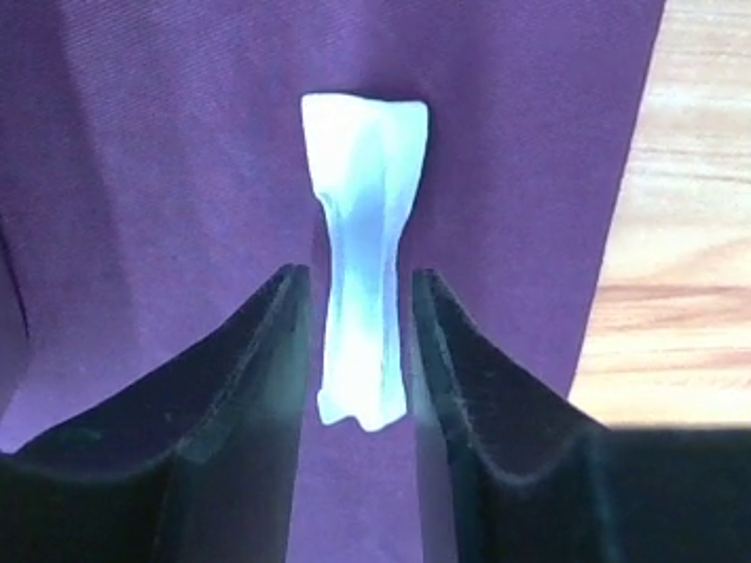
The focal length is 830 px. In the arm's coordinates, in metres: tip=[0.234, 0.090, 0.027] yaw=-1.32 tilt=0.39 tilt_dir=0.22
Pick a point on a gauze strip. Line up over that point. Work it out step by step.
Gauze strip: at (362, 250)
Spot straight below the gripper: (359, 264)
Offset right in the picture ≈ 0.001 m
Offset up in the picture ≈ 0.003 m
Picture right, in the arm's axes = (cos(yaw), sin(yaw)) = (cos(-1.32), sin(-1.32)) = (0.248, -0.969)
Picture up, in the arm's axes = (-sin(yaw), cos(yaw)) = (0.969, 0.248)
Move = offset right · picture right + offset up · picture up = 0.001 · (0.248, -0.969) + 0.003 · (0.969, 0.248) = (0.003, 0.000) m
Target = tip + move = (0.234, 0.090) + (0.003, 0.000) = (0.237, 0.090) m
Length of the move = √(0.003² + 0.000²) = 0.003 m
Lined up before the move (within 0.02 m)? 0.003 < 0.02, so yes
